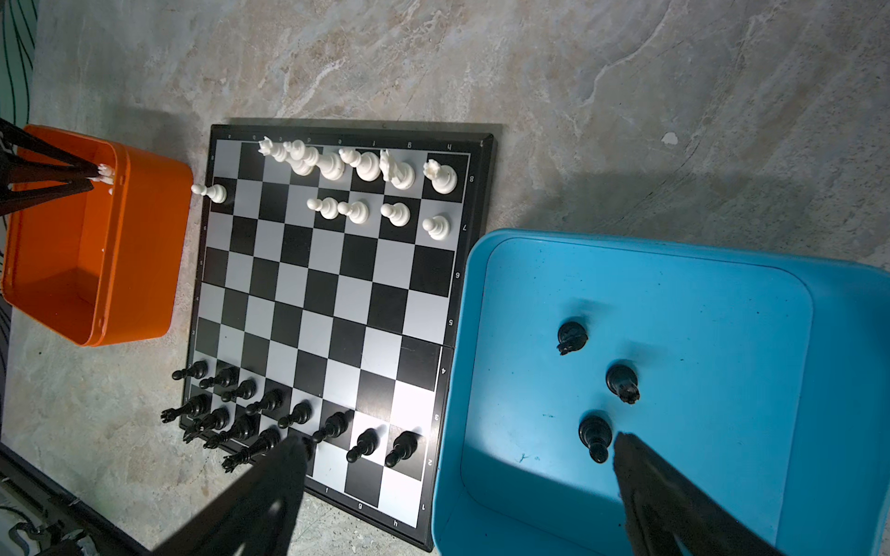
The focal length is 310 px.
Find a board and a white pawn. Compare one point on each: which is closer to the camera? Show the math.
Board: pixel (329, 302), depth ≈ 25.5 cm
White pawn: pixel (397, 211), depth ≈ 22.4 cm
Depths: 22.4 < 25.5
Answer: white pawn
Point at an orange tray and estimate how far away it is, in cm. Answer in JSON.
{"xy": [109, 259], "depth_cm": 28.5}
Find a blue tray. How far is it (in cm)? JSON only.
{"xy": [752, 338], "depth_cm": 17.8}
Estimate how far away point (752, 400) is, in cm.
17.8
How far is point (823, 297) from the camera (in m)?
0.164
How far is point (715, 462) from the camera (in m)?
0.183
